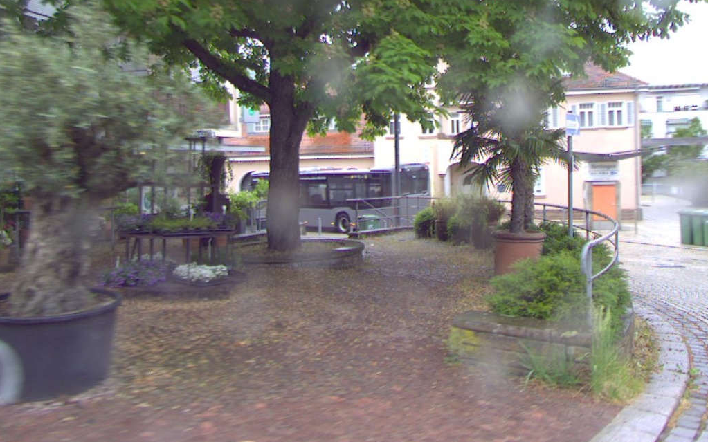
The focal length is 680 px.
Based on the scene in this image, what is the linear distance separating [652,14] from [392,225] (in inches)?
436

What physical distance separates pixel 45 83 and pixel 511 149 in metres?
6.50

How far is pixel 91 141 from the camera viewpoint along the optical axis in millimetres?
4687

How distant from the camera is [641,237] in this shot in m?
22.6

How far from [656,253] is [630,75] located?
2219cm

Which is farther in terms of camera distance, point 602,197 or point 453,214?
point 602,197

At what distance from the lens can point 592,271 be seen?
599cm

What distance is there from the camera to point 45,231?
4539 mm

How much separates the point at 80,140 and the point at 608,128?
3751 cm

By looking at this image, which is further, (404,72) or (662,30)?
(662,30)

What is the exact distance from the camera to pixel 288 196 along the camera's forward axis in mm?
10896

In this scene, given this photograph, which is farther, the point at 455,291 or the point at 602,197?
the point at 602,197

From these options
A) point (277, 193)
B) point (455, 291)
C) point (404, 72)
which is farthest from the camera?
point (277, 193)

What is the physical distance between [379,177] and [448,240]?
15.8 m

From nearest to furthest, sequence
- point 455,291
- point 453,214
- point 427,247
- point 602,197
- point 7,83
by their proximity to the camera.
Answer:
point 7,83 < point 455,291 < point 427,247 < point 453,214 < point 602,197

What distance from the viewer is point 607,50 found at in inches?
504

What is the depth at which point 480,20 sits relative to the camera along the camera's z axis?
260 inches

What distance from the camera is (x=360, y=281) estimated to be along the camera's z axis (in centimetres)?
857

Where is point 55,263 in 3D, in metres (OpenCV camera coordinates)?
(-2.02, 0.27, 4.64)

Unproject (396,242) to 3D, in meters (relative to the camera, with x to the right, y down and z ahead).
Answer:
(0.91, 0.42, 14.51)

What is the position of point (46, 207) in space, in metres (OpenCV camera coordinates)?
(-2.04, -0.09, 4.54)

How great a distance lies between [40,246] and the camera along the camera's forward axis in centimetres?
454

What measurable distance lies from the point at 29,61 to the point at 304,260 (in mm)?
5676
